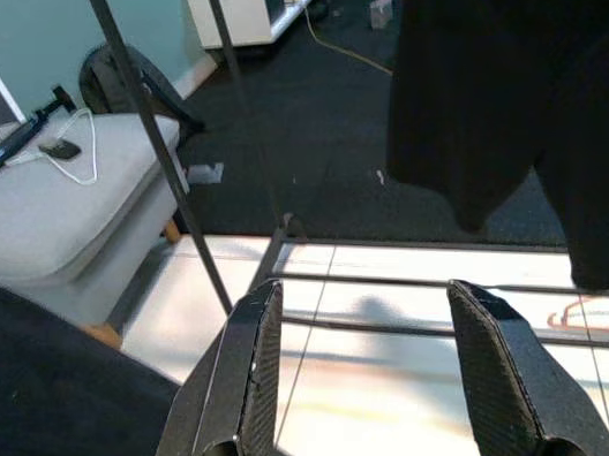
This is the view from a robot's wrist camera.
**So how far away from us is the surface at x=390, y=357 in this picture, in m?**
0.92 metres or so.

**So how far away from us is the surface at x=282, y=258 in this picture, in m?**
1.20 metres or so.

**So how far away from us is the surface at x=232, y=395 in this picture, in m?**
0.07 metres or so.

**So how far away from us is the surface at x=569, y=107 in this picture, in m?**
0.43 metres or so.

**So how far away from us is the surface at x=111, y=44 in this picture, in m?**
0.57 metres or so.

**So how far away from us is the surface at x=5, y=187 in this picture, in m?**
0.95 metres or so.

